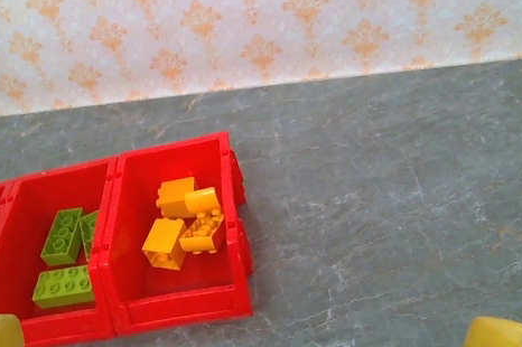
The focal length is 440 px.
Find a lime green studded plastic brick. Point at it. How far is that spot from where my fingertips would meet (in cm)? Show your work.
Where the fingertips would meet: at (244, 337), depth: about 9.3 cm
Lime green studded plastic brick: at (61, 288), depth: about 43.2 cm
Forward = object depth - fingertip depth = 43.2 - 9.3 = 33.9 cm
Right of the fingertips: about -18.1 cm
Down from the fingertips: about 7.9 cm
Total distance = sqrt(forward^2 + right^2 + down^2) = sqrt(33.9^2 + (-18.1)^2 + 7.9^2) = 39.2 cm
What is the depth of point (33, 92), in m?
0.72
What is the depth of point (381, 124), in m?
0.52
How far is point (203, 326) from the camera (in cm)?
39.6
